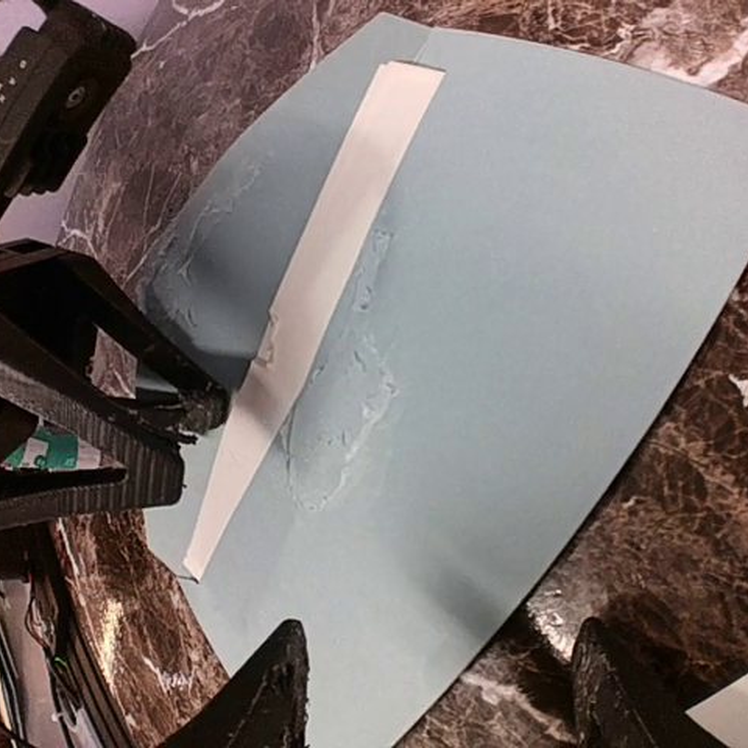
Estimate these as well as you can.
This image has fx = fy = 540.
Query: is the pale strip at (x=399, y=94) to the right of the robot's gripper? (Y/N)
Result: N
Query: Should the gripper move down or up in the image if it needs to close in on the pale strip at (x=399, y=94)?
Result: Up
